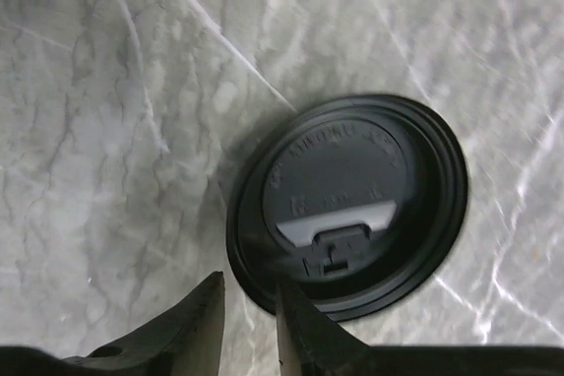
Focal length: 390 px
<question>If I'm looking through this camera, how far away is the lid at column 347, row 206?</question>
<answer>15.3 centimeters</answer>
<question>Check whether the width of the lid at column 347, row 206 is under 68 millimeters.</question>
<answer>no</answer>
